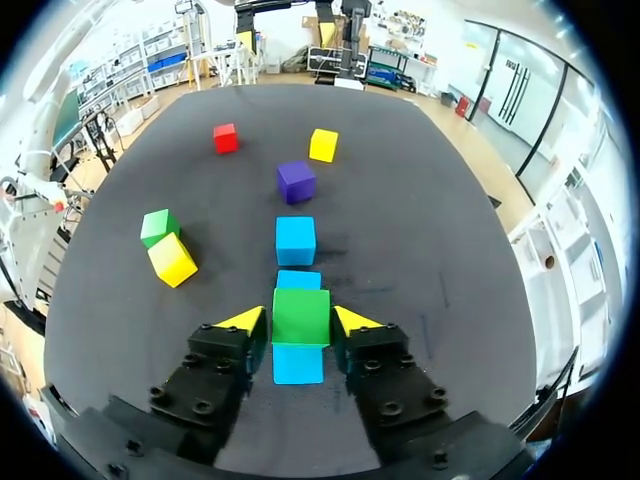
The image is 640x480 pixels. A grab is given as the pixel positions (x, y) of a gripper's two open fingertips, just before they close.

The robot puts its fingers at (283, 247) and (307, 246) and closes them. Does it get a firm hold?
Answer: No

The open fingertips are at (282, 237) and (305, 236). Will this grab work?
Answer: No

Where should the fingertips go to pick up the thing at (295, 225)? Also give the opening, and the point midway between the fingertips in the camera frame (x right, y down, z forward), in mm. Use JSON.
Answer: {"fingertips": [[266, 246], [324, 246]], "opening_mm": 51, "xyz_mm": [-9, 12, 182]}

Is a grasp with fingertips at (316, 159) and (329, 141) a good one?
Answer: Yes

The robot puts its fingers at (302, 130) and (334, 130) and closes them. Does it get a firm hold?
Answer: No

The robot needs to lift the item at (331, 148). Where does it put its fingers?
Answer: [[304, 146], [342, 154]]

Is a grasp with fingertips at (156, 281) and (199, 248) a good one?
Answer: Yes

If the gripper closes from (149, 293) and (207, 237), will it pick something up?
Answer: Yes

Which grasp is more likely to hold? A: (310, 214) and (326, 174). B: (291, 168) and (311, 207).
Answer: B

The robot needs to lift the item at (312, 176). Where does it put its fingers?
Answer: [[271, 193], [318, 181]]

